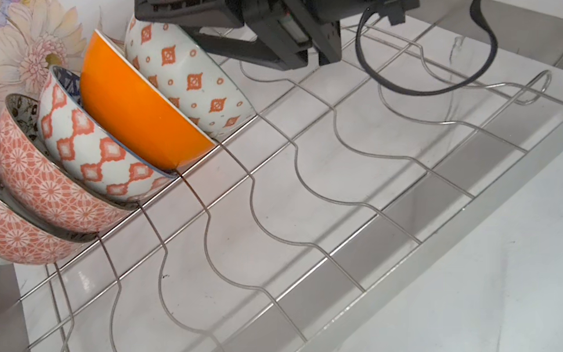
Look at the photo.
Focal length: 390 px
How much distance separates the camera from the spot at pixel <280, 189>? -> It's about 12.1in away.
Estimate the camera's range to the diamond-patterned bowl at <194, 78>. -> Looks like 9.4in.
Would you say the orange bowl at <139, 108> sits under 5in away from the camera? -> nope
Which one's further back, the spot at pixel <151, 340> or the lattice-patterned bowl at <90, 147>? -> The spot at pixel <151, 340>, I'd say.
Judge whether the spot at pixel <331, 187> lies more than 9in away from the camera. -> yep
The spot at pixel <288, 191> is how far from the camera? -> About 12.0in from the camera.
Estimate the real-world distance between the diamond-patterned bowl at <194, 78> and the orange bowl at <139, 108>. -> Best guess: 1.5in.
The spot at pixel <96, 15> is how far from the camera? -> About 16.3in from the camera.
